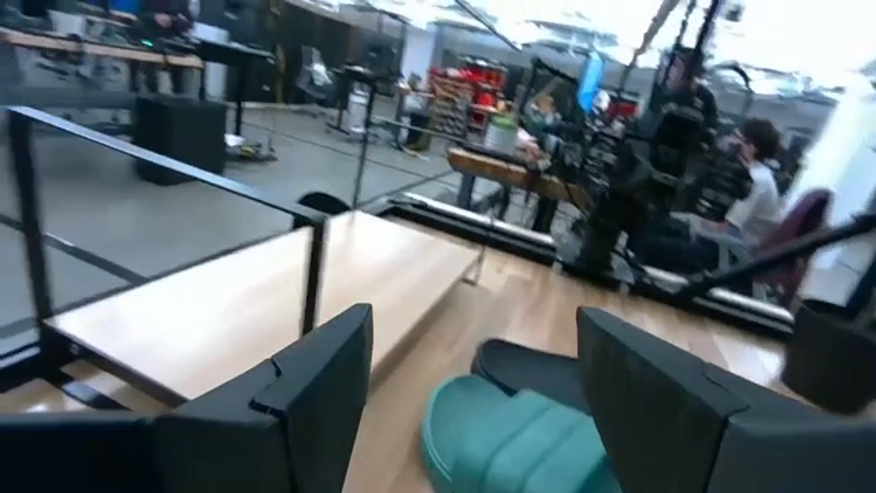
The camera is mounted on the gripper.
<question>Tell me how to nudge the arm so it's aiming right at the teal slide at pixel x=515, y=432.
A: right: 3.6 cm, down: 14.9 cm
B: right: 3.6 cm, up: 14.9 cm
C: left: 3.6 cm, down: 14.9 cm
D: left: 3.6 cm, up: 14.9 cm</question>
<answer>A</answer>
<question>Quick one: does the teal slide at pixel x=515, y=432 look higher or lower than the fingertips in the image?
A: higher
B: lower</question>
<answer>B</answer>
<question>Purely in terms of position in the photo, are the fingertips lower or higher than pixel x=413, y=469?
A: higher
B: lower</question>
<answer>A</answer>
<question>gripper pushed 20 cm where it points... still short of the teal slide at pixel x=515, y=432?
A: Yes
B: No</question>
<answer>B</answer>
